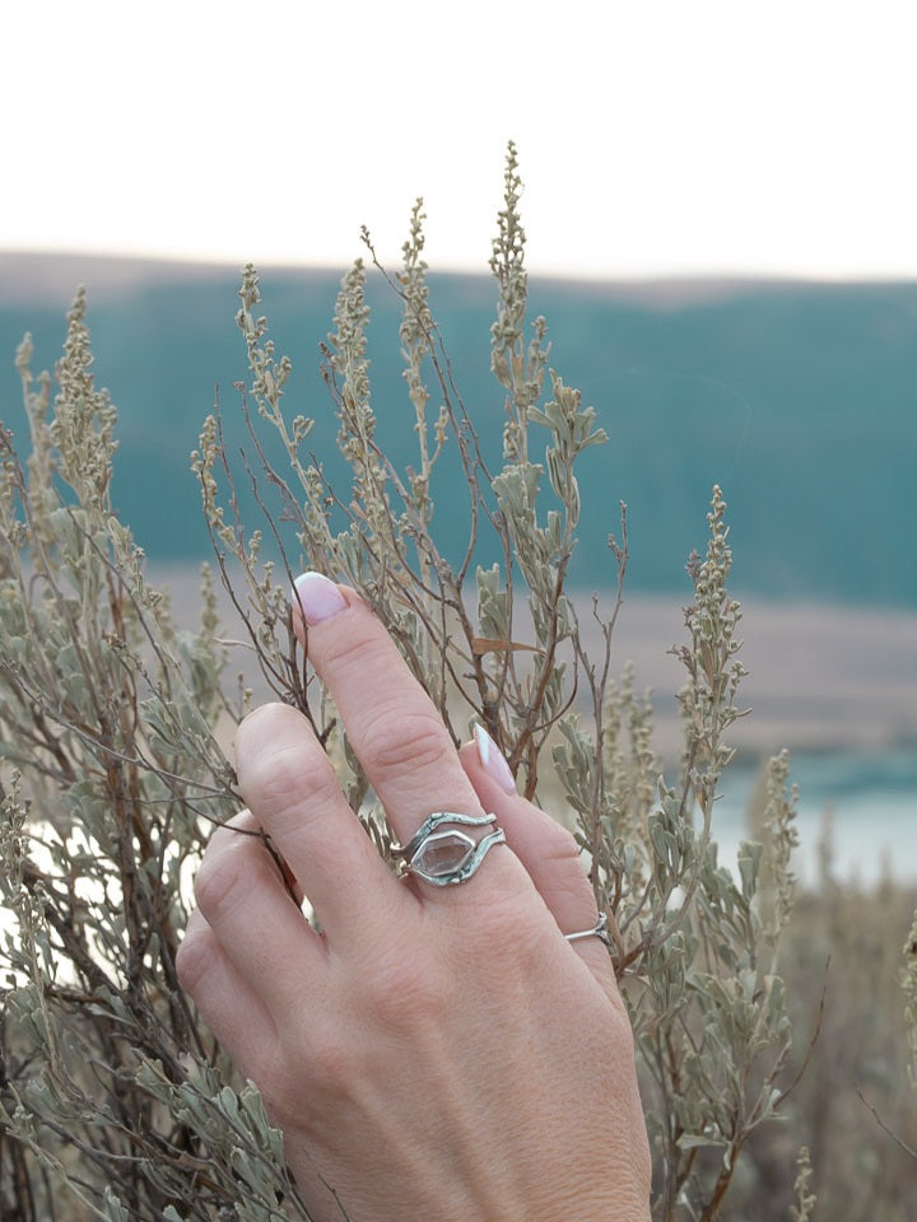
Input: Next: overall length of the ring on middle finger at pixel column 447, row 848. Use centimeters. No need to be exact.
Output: 2
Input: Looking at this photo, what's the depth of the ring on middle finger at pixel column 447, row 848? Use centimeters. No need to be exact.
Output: 40
